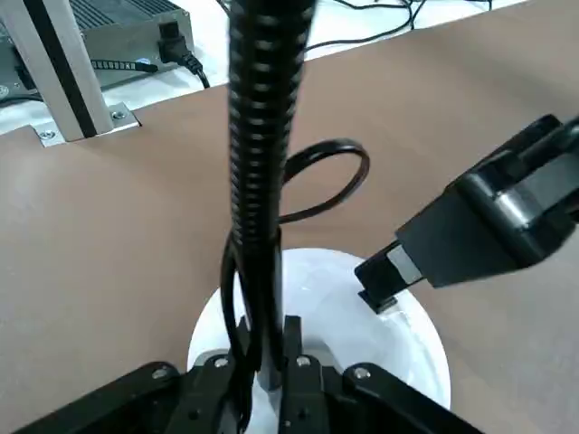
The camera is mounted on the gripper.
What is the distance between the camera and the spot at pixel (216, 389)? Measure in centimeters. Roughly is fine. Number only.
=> 9
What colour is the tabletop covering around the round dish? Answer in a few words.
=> Brown or tan
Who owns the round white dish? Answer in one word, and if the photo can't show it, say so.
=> Unknown
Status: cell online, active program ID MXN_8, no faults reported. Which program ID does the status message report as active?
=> The active program ID is MXN_8.
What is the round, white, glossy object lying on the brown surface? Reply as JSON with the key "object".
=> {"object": "plate"}
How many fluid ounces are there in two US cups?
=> There are 16 US fluid ounces in two US cups.
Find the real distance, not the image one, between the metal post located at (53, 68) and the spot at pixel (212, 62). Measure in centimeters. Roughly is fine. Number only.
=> 21
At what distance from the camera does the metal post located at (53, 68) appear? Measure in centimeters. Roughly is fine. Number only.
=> 26
